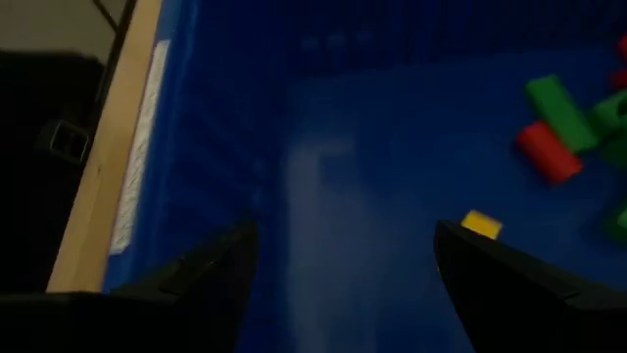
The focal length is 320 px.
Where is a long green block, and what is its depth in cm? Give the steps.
Location: (558, 111)
Edge pixels: (536, 79), (585, 149)
Apparent size = sqrt((585 - 536)^2 + (149 - 79)^2) = 85 px
True size: about 8.9 cm
Distance = focal length * true size / apparent size = 320 * 8.9 / 85 = 33.5 cm
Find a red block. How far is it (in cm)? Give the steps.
Location: (558, 165)
Edge pixels: (525, 128), (569, 176)
Apparent size = sqrt((569 - 525)^2 + (176 - 128)^2) = 65 px
True size: about 6.1 cm
Distance = focal length * true size / apparent size = 320 * 6.1 / 65 = 30.0 cm
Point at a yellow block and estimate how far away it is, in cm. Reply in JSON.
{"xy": [477, 222], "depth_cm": 28.9}
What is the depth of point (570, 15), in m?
0.340
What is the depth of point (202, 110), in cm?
21.7
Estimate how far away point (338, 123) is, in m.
0.386
